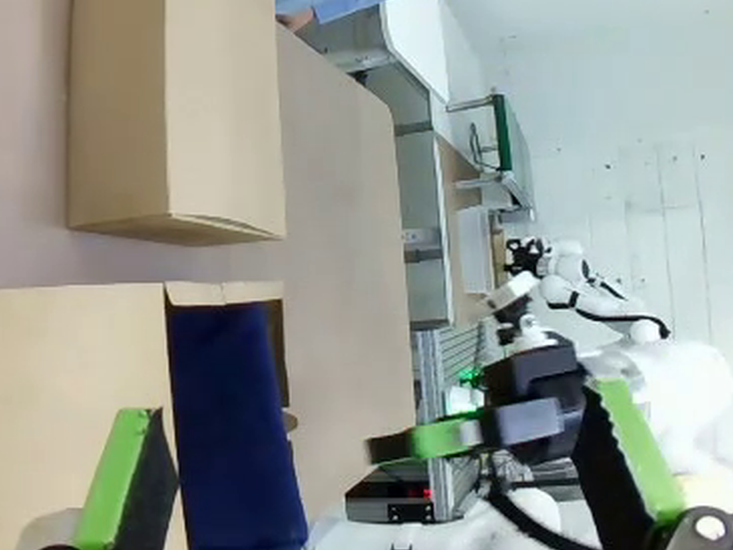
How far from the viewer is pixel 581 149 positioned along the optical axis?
3.577 meters

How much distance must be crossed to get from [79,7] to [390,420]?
2.664ft

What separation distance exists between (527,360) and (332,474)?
1.306 ft

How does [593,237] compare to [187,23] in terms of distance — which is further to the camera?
[593,237]

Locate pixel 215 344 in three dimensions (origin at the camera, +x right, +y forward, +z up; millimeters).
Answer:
(-109, 523, -51)

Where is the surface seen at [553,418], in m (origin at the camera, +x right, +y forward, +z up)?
(0.142, 0.538, -0.110)

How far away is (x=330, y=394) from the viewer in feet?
2.957

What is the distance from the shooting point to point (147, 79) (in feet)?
1.473

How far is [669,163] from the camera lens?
345.2 centimetres

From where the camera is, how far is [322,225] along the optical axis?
918 millimetres

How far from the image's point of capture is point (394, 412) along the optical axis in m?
1.140

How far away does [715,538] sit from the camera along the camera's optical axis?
3.52 inches

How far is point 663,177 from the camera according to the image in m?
3.457

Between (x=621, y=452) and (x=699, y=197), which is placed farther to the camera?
(x=699, y=197)

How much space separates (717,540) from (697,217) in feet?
12.161

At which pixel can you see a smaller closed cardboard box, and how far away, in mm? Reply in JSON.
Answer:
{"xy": [169, 67], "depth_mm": 448}

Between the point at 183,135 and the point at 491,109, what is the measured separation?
1873 millimetres

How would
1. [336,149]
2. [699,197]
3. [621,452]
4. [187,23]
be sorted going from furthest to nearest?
[699,197] > [336,149] > [187,23] > [621,452]
